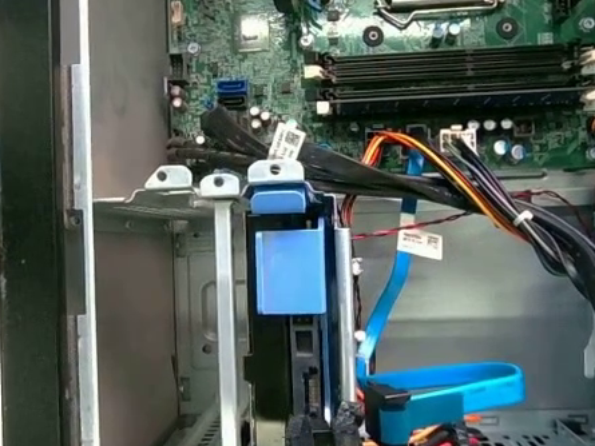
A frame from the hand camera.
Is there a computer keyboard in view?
No, there isn't one.
Give me the range from the camera to the spot at (345,150). Use mm. Reply in plain English.
It's roughly 303 mm from the lens.
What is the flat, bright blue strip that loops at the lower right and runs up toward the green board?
It is a flat data cable.
Could you estimate how much farther the spot at (590,102) is from the camera than the disk near (290,290)? Use mm. Reply in plain English.
Close to 131 mm.
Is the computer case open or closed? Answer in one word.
Open
How far into the scene is the spot at (523,274), counting from the camera? Use mm. Reply in plain English.
I'd say 313 mm.
